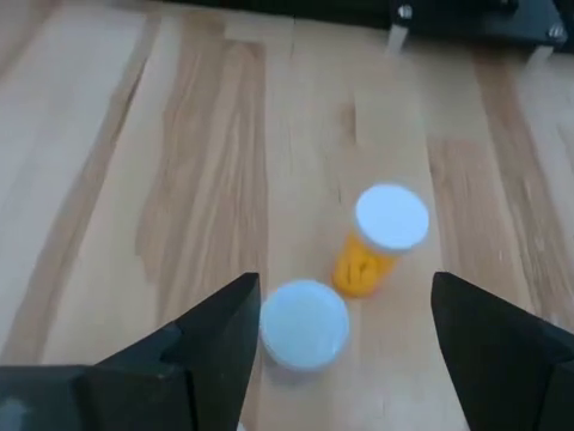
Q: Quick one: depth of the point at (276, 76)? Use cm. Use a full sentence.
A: The z-distance from the camera to the point at (276, 76) is 25.1 cm.
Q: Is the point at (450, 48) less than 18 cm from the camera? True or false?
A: false
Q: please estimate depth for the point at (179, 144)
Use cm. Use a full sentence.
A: From the viewpoint of this photo, the point at (179, 144) is 21.8 cm away.
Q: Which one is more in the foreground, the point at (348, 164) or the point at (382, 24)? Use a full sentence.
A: When the point at (348, 164) and the point at (382, 24) are compared by distance to the camera, the closer is the point at (348, 164).
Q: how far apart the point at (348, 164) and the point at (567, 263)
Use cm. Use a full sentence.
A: Measured point to point, the point at (348, 164) and the point at (567, 263) are 12.8 cm apart.
